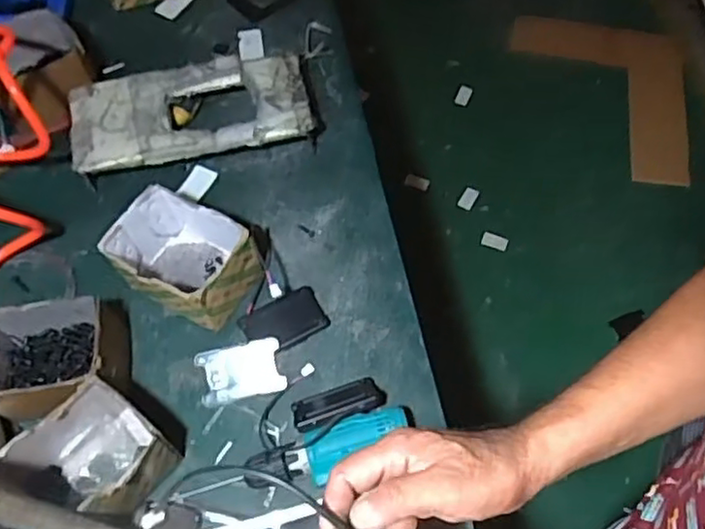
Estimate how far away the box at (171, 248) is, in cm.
80.4
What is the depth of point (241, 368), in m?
0.786
